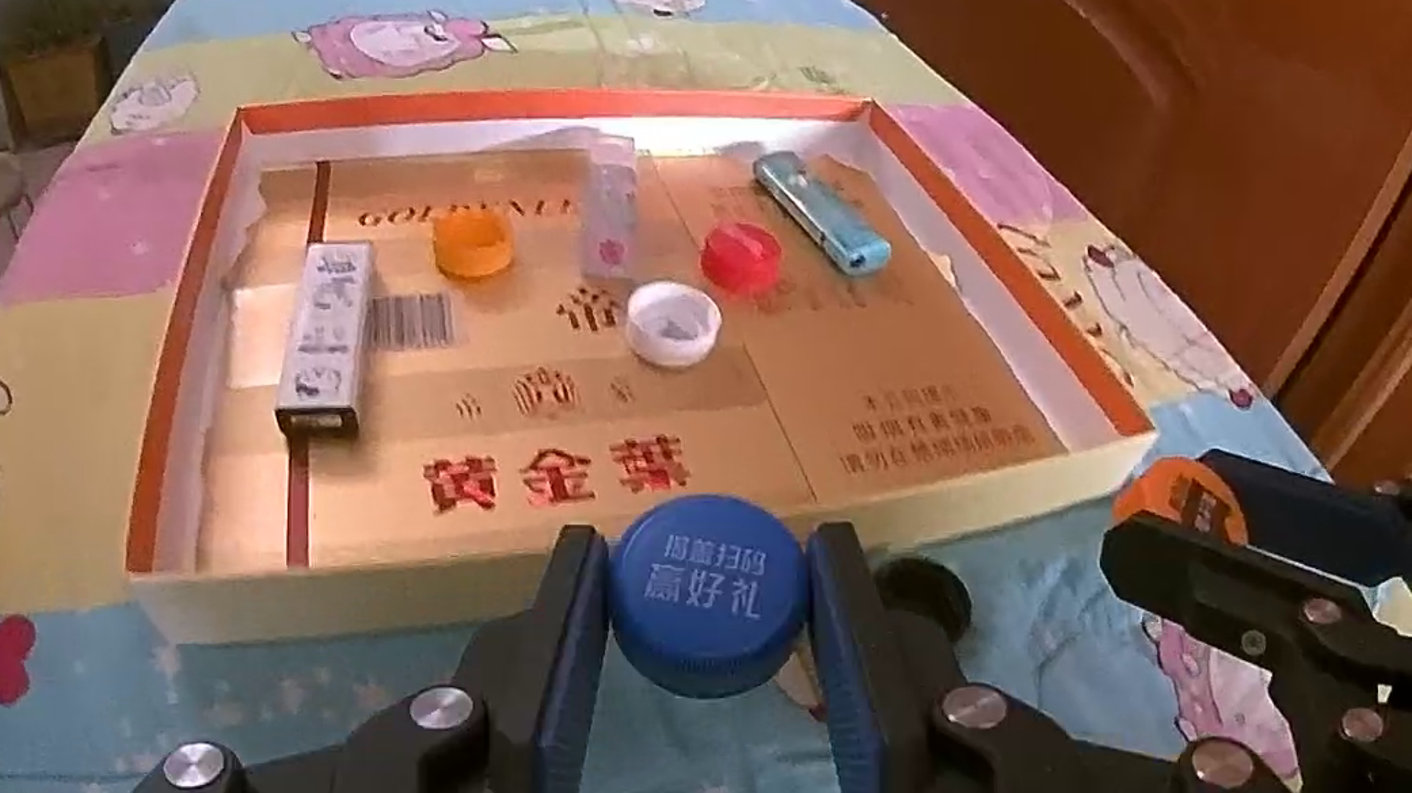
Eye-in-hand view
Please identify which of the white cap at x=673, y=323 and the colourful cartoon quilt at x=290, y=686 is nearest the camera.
colourful cartoon quilt
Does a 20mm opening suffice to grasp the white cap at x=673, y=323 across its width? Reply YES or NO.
NO
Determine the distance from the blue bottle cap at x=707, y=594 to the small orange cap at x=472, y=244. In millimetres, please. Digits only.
203
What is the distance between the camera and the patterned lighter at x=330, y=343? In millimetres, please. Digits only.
235
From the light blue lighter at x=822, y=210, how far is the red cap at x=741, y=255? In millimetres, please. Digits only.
57
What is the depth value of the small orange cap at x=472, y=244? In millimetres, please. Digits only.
283
